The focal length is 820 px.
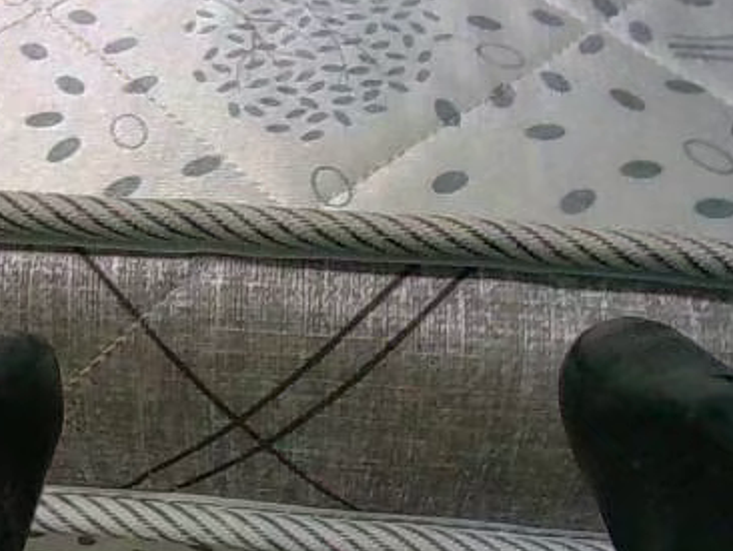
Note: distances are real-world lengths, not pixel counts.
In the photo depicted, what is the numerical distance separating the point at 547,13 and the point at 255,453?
13.4 centimetres

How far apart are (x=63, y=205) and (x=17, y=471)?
0.092m

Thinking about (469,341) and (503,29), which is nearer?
(469,341)

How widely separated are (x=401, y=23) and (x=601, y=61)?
0.050 m

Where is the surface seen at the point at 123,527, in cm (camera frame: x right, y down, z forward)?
(-5.6, 5.8, 17.9)

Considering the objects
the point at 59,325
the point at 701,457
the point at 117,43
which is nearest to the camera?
the point at 701,457

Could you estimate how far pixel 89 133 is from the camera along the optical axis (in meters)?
0.181

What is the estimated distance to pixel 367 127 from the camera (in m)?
0.188

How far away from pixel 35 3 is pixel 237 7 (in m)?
0.054

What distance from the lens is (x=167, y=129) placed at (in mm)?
183

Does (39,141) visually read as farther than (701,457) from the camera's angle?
Yes

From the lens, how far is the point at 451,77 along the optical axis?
0.201 metres

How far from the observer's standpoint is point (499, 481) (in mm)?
178

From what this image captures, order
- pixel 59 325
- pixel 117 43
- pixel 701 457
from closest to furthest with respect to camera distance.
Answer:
pixel 701 457, pixel 59 325, pixel 117 43

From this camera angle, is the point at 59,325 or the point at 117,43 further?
the point at 117,43

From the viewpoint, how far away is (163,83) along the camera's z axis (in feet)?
0.632

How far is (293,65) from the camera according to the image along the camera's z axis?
200 mm

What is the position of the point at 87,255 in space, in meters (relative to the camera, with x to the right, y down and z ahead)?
(-0.057, -0.004, 0.162)

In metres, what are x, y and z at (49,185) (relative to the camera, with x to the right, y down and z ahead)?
(-0.069, -0.020, 0.170)

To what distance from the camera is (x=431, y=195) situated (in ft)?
0.581

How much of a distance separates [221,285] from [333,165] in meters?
0.038

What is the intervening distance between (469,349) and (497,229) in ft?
0.081

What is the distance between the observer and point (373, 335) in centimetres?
16.5
